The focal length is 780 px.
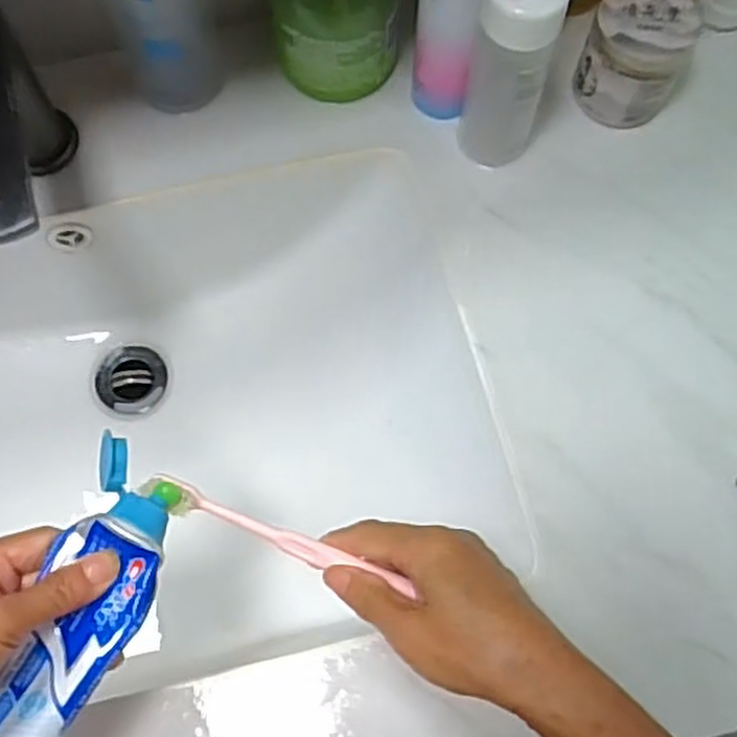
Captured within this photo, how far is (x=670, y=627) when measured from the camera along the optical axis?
441 mm

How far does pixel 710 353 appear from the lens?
50.3cm

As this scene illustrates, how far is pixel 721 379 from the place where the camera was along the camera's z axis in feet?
1.62

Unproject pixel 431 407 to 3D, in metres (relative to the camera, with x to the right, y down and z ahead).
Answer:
(0.042, 0.027, 0.530)

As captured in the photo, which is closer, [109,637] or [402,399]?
[109,637]

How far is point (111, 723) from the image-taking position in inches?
16.80

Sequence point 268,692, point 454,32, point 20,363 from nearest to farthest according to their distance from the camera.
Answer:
1. point 268,692
2. point 454,32
3. point 20,363

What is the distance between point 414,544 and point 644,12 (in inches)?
14.80

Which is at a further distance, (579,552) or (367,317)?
(367,317)

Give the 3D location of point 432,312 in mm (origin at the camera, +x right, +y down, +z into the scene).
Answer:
(42, -37, 527)

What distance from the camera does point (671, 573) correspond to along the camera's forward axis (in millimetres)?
452

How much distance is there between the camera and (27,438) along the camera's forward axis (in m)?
0.61

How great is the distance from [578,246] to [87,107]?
35.3 centimetres

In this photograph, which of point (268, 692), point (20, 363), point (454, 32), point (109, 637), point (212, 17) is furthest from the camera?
point (20, 363)

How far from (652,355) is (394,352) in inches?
6.67

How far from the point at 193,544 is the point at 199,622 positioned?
2.20 inches

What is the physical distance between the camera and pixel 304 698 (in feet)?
1.42

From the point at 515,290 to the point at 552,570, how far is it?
0.18 meters

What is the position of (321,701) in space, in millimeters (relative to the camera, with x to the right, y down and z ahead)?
(-27, 188, 429)

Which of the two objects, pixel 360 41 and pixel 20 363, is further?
pixel 20 363

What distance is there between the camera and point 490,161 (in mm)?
545

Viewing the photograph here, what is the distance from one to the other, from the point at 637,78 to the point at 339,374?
0.28 metres

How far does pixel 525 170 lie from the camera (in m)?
0.55
